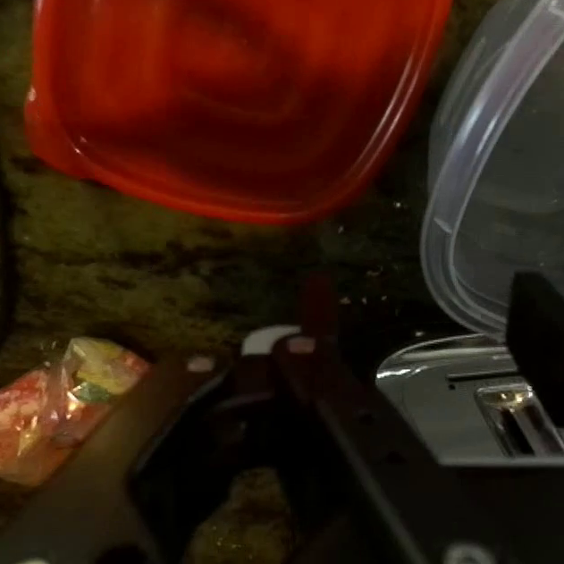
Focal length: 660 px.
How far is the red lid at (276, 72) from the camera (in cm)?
26.5
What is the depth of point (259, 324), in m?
0.359
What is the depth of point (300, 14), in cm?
26.6
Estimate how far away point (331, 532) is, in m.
0.084
